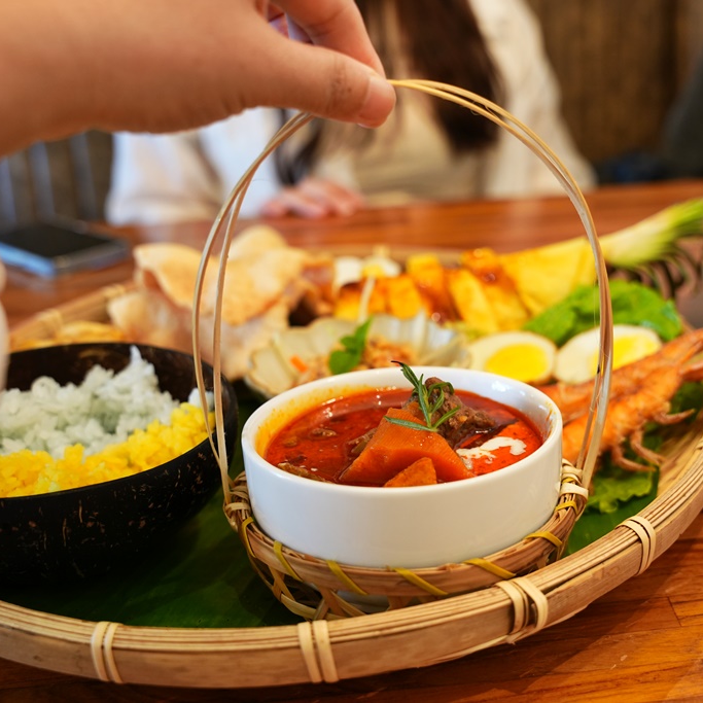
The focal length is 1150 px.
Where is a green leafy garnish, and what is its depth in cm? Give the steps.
Position in the image: (623, 312)
Endpoints: (524, 324), (675, 308)
Size in the image = √((675 - 524)² + (324 - 308)²) = 152 px
Real size ≈ 8.3 cm
Distance from the camera = focal length · real size / size in the image = 1150 · 8.3 / 152 = 62.8 cm
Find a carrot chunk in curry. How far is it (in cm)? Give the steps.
Position in the image: (402, 452)
Endpoints: (342, 472), (453, 449)
Size in the image = √((453 - 342)² + (472 - 449)²) = 113 px
Real size ≈ 4.0 cm
Distance from the camera = focal length · real size / size in the image = 1150 · 4.0 / 113 = 40.7 cm
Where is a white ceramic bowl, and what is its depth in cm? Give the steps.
Position in the image: (403, 510)
Endpoints: (249, 490), (559, 481)
Size in the image = √((559 - 249)² + (490 - 481)²) = 310 px
Real size ≈ 10.8 cm
Distance from the camera = focal length · real size / size in the image = 1150 · 10.8 / 310 = 40.1 cm
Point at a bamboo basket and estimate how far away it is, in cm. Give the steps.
Position in the image: (394, 582)
Endpoints: (382, 607), (453, 89)
Size in the image = √((453 - 382)² + (607 - 89)²) = 523 px
Real size ≈ 18.6 cm
Distance from the camera = focal length · real size / size in the image = 1150 · 18.6 / 523 = 40.9 cm
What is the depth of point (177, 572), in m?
0.45
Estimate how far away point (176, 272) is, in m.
0.63
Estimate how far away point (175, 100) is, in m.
0.35
